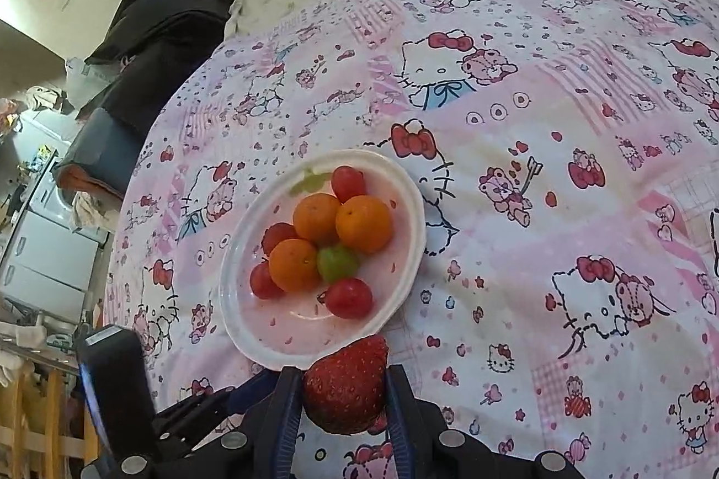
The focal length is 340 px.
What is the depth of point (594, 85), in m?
0.170
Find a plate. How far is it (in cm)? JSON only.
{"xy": [293, 330], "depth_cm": 27.7}
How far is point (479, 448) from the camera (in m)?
0.072
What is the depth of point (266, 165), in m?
0.365
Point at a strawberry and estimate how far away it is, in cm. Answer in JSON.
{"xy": [342, 384], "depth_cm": 11.6}
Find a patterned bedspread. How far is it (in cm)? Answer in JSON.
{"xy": [587, 110], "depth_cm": 17.3}
